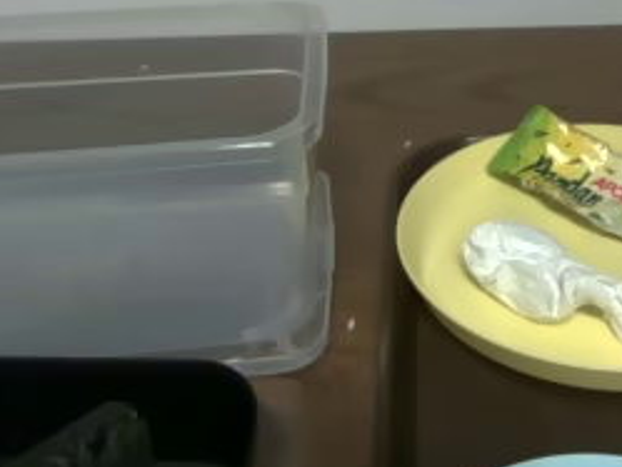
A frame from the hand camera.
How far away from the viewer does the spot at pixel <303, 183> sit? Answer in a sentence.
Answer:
The camera is 301 millimetres from the spot at pixel <303, 183>.
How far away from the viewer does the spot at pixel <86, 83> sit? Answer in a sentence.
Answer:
The camera is 419 millimetres from the spot at pixel <86, 83>.
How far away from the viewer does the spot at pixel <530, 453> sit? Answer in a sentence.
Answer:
The camera is 288 millimetres from the spot at pixel <530, 453>.
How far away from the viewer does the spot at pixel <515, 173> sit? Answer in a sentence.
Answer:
The camera is 398 millimetres from the spot at pixel <515, 173>.
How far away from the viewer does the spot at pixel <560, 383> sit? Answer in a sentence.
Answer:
The camera is 310 millimetres from the spot at pixel <560, 383>.
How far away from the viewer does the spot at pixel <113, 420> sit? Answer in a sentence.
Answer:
The camera is 95 millimetres from the spot at pixel <113, 420>.
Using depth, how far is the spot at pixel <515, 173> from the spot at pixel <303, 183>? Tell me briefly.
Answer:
143 millimetres or so.
